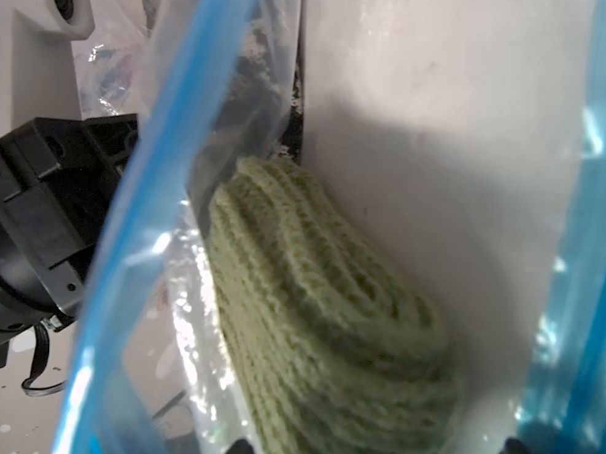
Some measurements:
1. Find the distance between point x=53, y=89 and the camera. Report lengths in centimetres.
20.1cm from the camera.
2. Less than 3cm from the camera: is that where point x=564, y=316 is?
no
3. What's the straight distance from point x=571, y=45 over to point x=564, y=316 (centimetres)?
The distance is about 4.7cm.
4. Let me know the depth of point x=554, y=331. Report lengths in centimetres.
Looks like 7.8cm.
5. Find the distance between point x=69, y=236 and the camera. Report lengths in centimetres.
Depth: 15.7cm.
